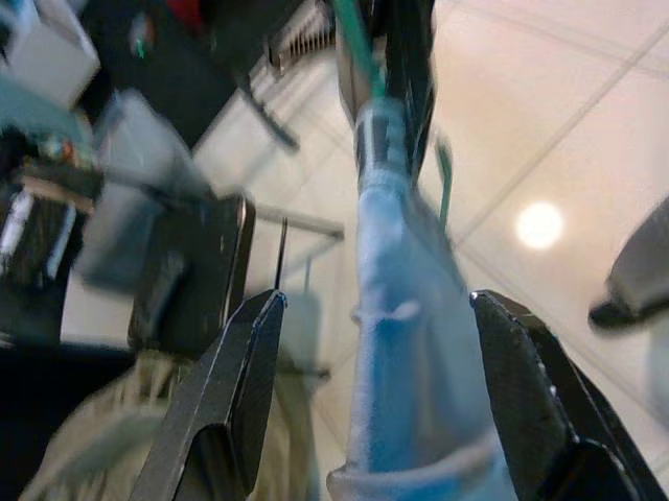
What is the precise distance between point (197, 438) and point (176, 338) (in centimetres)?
91.5

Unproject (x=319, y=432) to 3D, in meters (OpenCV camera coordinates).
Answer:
(-0.047, 0.455, 1.042)

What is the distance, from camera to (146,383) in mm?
894

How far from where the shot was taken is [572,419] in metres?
0.068

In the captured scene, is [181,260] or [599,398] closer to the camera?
[599,398]

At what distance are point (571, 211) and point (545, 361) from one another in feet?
3.176

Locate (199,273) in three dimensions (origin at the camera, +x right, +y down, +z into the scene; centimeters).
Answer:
(-30.5, 5.5, 92.8)

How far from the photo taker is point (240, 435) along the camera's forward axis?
7.4cm

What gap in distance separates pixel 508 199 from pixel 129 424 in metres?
0.953

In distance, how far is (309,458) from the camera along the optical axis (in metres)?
1.030

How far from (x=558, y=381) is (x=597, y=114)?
1090mm

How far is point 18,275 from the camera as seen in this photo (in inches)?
33.96

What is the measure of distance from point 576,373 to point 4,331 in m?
1.091

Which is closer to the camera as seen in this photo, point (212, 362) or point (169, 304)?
point (212, 362)

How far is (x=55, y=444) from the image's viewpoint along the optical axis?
2.786ft

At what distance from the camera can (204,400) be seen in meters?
0.071

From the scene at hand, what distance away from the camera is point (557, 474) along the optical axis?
0.071 m

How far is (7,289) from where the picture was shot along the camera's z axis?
2.839 ft

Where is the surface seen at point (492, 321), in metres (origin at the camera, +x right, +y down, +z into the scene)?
(0.036, 0.017, 0.099)

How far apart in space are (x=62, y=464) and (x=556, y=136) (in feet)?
4.143

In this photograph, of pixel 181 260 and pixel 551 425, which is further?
pixel 181 260
